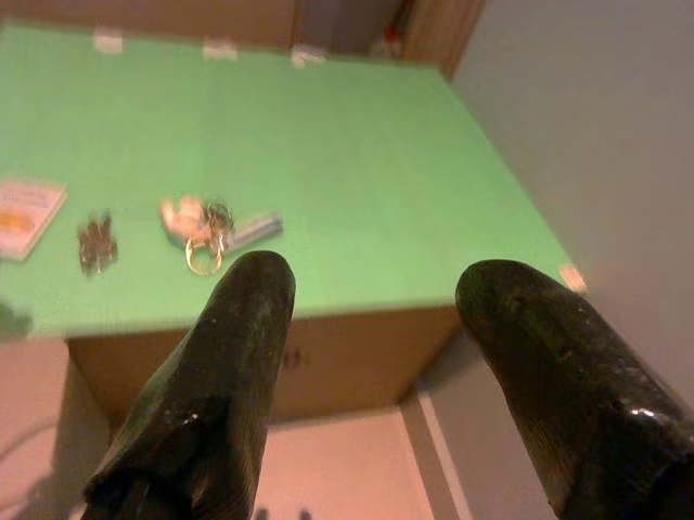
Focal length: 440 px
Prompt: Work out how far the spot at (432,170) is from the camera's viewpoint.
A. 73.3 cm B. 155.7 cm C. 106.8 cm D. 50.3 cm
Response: D.

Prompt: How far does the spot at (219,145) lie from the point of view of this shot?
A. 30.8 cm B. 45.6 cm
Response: B.

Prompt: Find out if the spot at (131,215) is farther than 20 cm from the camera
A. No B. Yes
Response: B.

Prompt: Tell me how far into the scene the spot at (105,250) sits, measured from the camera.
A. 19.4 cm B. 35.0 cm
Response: B.

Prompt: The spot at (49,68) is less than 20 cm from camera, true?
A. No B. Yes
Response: A.

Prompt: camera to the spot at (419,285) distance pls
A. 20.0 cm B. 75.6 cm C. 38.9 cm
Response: C.

